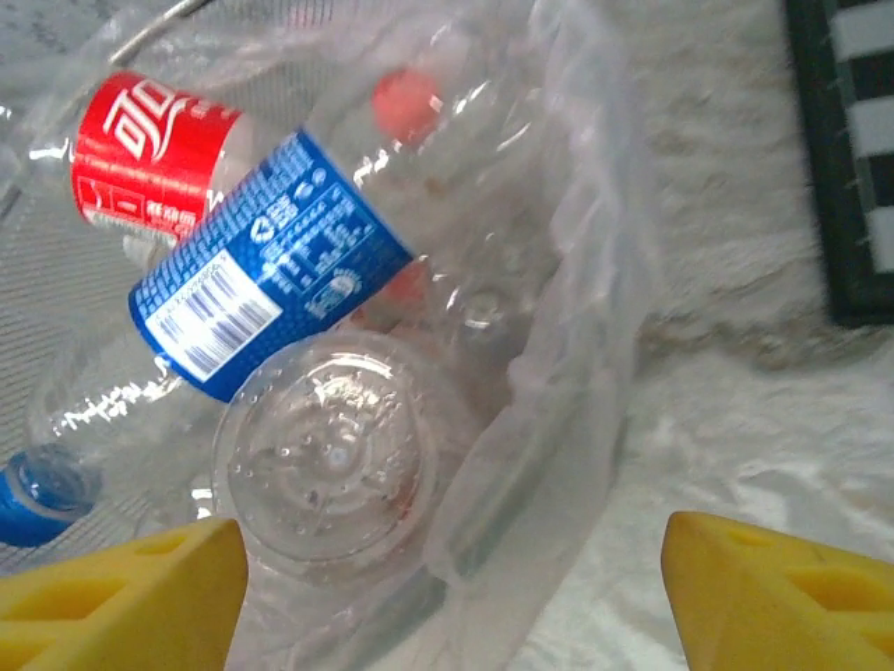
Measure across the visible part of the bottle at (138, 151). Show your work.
Actual size: about 6.0 cm
Endpoints: (91, 223), (179, 91)
Size in the image = sqrt((179 - 91)^2 + (223 - 91)^2) = 159 px
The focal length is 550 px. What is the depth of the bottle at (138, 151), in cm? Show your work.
Depth = focal length * actual size / size in the image = 550 * 6.0 / 159 = 20.8 cm
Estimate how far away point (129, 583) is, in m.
0.07
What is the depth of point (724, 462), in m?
0.34
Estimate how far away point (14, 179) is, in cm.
23.3
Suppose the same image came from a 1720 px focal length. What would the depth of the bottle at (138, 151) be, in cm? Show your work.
Depth = focal length * actual size / size in the image = 1720 * 6.0 / 159 = 64.9 cm
